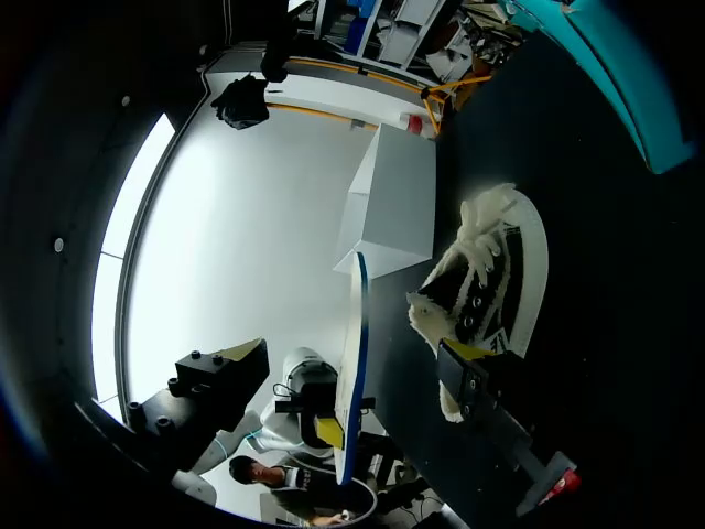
The depth offset of the spot at 343,311 relative to the spot at 505,299 is 1428mm.
From the viewpoint of this photo, the spot at 498,266 is 177mm away.
When the spot at 390,183 and the spot at 292,255 are compared by distance to the camera, the closer is the spot at 390,183.
Of the spot at 448,398 and the spot at 266,193, the lower depth value goes to the spot at 448,398.
The spot at 498,266 and the spot at 266,193 are 1702mm apart.
